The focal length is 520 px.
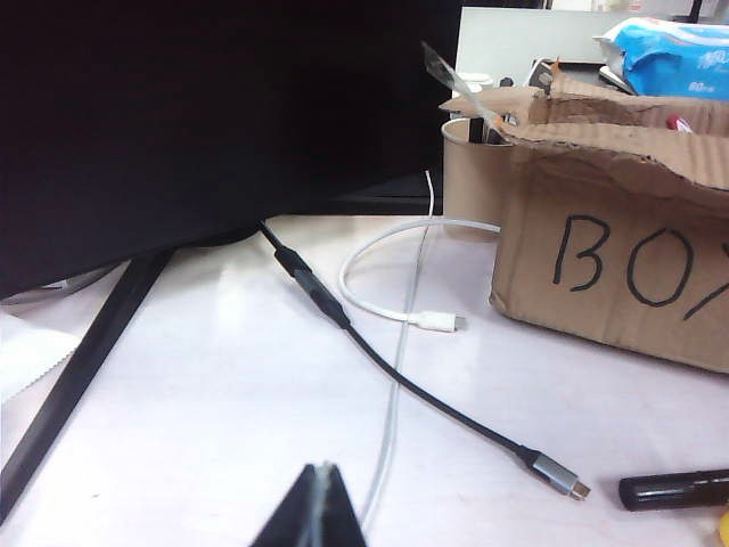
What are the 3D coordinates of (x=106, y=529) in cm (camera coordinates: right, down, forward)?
(-12.0, 11.4, 23.2)

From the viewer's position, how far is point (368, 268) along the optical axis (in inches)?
16.51

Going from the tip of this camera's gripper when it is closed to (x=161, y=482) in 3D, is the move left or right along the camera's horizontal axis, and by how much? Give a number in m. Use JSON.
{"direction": "left", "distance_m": 0.094}

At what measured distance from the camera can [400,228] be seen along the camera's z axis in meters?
0.464

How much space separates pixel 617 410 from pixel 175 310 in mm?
293

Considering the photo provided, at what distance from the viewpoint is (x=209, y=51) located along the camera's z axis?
0.294 metres

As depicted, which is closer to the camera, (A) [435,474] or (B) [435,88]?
(A) [435,474]

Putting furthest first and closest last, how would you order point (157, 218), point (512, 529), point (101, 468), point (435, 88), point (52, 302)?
point (435, 88) → point (52, 302) → point (157, 218) → point (101, 468) → point (512, 529)

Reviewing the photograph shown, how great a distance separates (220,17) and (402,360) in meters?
0.227

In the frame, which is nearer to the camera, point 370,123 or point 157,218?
point 157,218

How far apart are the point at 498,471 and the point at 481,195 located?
0.244 meters

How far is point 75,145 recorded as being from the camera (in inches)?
10.83

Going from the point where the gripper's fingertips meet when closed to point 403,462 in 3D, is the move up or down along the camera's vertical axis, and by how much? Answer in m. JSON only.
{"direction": "down", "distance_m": 0.058}

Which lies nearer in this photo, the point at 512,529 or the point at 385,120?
the point at 512,529

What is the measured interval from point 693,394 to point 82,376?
0.364 meters

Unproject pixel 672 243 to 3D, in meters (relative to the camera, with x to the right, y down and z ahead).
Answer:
(0.162, -0.017, 0.282)

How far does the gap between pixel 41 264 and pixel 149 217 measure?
64 millimetres

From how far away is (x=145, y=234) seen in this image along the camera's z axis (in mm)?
326

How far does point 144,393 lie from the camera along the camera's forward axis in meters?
0.300

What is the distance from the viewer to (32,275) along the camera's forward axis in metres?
0.296

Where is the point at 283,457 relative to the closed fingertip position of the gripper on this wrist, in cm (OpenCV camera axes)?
(-3.8, 5.6, 17.1)

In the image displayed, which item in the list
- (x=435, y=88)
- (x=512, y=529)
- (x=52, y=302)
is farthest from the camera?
(x=435, y=88)

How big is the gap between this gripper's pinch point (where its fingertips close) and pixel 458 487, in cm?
18.0

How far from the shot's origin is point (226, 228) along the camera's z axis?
36.3 cm

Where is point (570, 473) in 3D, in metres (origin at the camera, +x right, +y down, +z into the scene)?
(0.096, 0.097, 0.255)

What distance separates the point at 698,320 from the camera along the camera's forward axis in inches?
11.90

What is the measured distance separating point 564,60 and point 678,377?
0.412m
